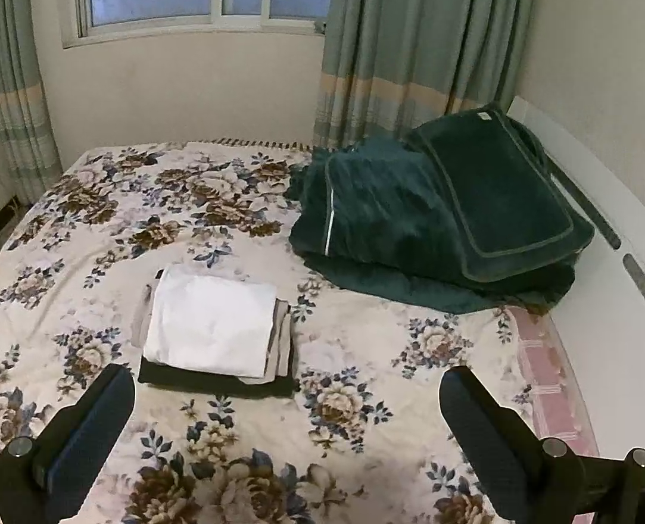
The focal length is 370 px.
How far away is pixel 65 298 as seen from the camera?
0.783m

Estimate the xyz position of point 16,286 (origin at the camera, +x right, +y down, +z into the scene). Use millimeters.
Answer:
(-863, 68, 772)

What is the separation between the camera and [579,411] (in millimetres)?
772

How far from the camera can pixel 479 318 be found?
0.959 m

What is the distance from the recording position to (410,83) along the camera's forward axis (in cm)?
147.9

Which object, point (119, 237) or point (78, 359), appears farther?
point (119, 237)

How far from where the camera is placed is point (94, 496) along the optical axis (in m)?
0.474

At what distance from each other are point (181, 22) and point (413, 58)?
1.117 m

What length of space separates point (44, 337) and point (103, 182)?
71.2 cm

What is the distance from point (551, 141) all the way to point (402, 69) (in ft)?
2.288

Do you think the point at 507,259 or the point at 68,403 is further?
the point at 507,259

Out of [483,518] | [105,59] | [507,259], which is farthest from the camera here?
[105,59]

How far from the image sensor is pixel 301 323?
867 millimetres

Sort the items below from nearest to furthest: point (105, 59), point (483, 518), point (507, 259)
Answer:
point (483, 518)
point (507, 259)
point (105, 59)

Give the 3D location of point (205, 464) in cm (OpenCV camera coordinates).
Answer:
(-21.1, 38.0, 58.4)

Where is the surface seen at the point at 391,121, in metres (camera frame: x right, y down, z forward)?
(0.328, -0.647, 1.585)

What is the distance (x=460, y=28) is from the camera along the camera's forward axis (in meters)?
1.242

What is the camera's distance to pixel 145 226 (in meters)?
1.029

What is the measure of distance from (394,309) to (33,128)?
1.998 m

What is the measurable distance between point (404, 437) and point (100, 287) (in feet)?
2.707

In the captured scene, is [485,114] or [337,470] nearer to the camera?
[337,470]

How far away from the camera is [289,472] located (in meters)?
0.606

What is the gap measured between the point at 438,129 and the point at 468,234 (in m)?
0.467
